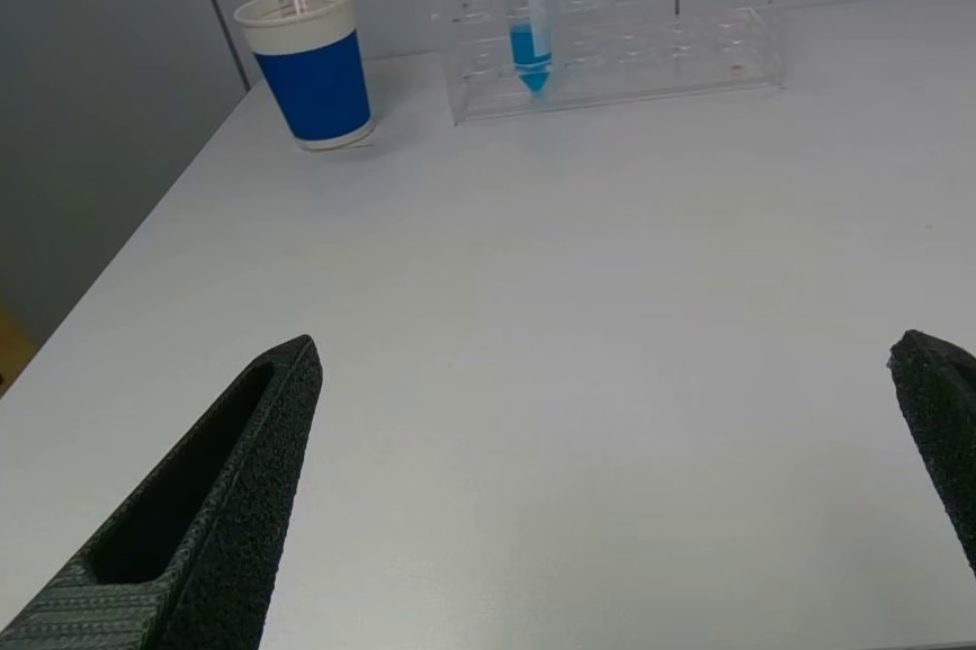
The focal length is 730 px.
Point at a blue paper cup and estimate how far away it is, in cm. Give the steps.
Position in the image: (302, 43)
Edge pixels: (267, 80), (360, 57)
Size in pixels = √((360 - 267)² + (80 - 57)²) = 96 px
Real size ≈ 6.3 cm
Distance = focal length · real size / size in pixels = 730 · 6.3 / 96 = 47.9 cm
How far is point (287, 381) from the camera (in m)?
0.11
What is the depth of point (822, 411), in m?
0.28
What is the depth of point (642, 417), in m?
0.29
